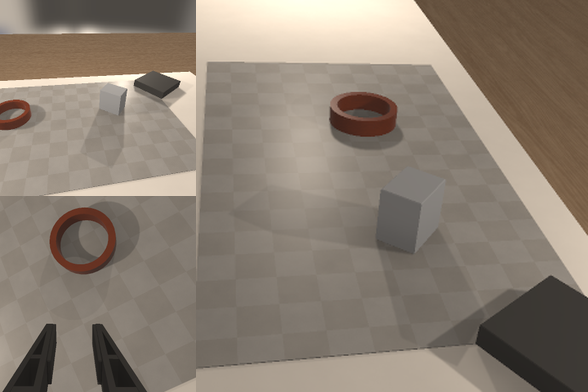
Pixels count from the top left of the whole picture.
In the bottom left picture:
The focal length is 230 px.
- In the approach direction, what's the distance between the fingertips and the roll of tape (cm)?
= 25.8
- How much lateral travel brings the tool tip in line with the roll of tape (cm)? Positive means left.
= -0.2
